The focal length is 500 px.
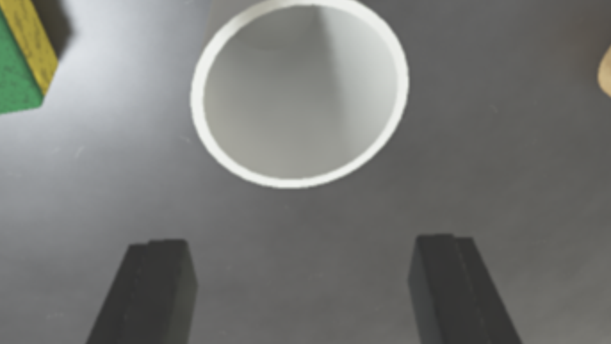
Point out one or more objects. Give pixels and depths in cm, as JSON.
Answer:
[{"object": "cup", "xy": [293, 73], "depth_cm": 21.1}]

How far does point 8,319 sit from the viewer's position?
1.000 ft

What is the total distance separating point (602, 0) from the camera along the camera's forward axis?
24.4cm

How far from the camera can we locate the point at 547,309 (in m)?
0.416

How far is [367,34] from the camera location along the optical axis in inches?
6.40

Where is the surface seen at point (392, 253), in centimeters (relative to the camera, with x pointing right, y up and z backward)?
(5.9, -5.5, -33.3)

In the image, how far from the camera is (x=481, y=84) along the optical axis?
262mm

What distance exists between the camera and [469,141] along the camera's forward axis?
11.20 inches

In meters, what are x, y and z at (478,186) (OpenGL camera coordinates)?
(0.108, -0.009, -0.308)

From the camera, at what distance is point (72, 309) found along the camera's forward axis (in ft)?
1.015

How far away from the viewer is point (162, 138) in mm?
247
